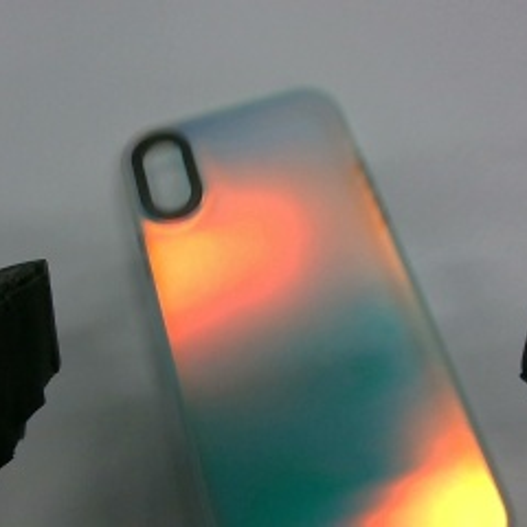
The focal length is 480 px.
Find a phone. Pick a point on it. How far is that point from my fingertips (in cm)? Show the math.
Where the fingertips would meet: at (286, 295), depth ≈ 11.4 cm
Phone: at (334, 442), depth ≈ 13.2 cm
Forward = object depth - fingertip depth = 13.2 - 11.4 = 1.8 cm
Right of the fingertips ≈ 1.5 cm
Down from the fingertips ≈ 4.2 cm
Straight-line distance = sqrt(forward^2 + right^2 + down^2) = sqrt(1.8^2 + 1.5^2 + 4.2^2) = 4.8 cm
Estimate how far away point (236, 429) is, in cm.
13.3
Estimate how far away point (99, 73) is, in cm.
17.5
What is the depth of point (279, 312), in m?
0.144
